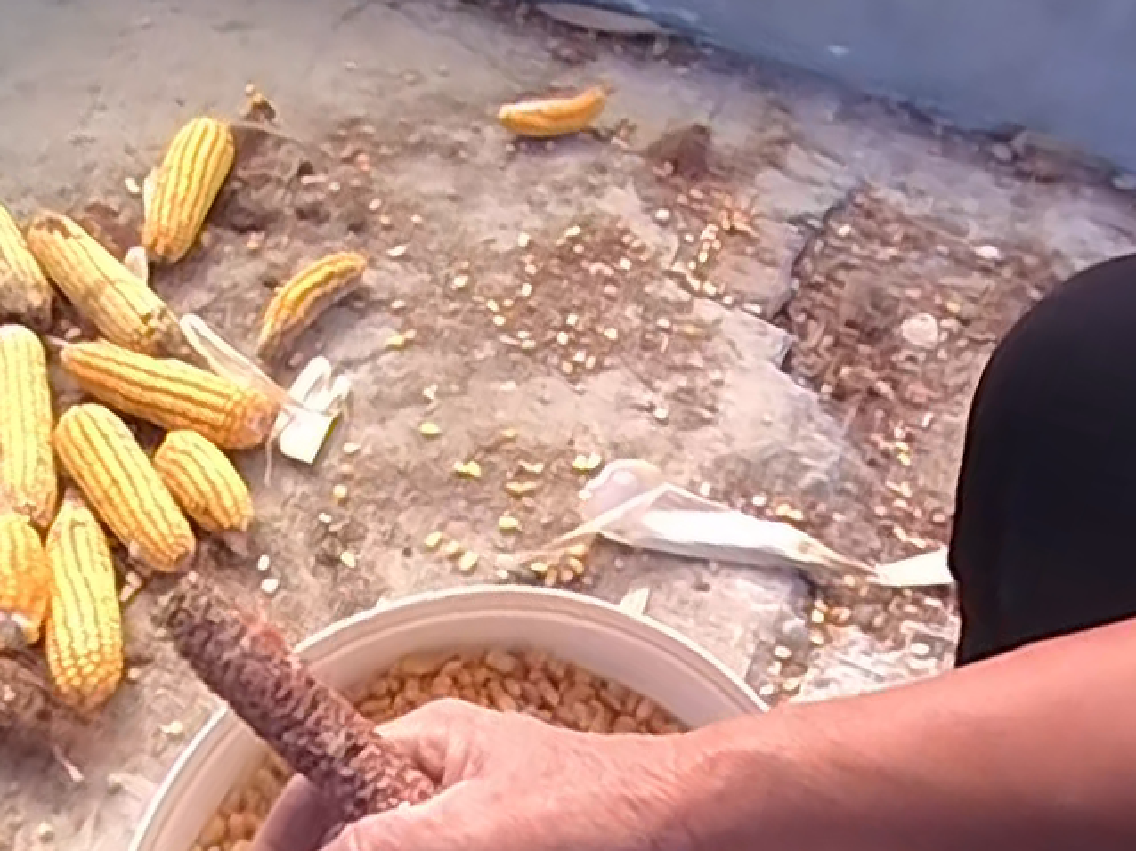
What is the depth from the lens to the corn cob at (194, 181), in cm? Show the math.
Opposite edges: (221, 119), (150, 259)
True size parallel to the image plane ≈ 12.9 cm
Apparent size = √((221 − 150)² + (259 − 119)²) = 157 px
Focal length ≈ 1130 px
Distance = focal length × true size / apparent size = 1130 × 12.9 / 157 = 92.8 cm
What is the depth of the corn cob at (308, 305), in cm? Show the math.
Opposite edges: (256, 356), (362, 254)
True size parallel to the image plane ≈ 11.3 cm
Apparent size = √((362 − 256)² + (356 − 254)²) = 147 px
Distance = focal length × true size / apparent size = 1130 × 11.3 / 147 = 86.9 cm
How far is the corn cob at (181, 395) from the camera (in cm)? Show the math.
Opposite edges: (58, 353), (271, 431)
True size parallel to the image plane ≈ 16.1 cm
Apparent size = √((271 − 58)² + (431 − 353)²) = 227 px
Distance = focal length × true size / apparent size = 1130 × 16.1 / 227 = 80.1 cm
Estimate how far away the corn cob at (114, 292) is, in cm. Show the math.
Opposite edges: (30, 221), (175, 356)
True size parallel to the image plane ≈ 15.3 cm
Apparent size = √((175 − 30)² + (356 − 221)²) = 198 px
Distance = focal length × true size / apparent size = 1130 × 15.3 / 198 = 87.3 cm
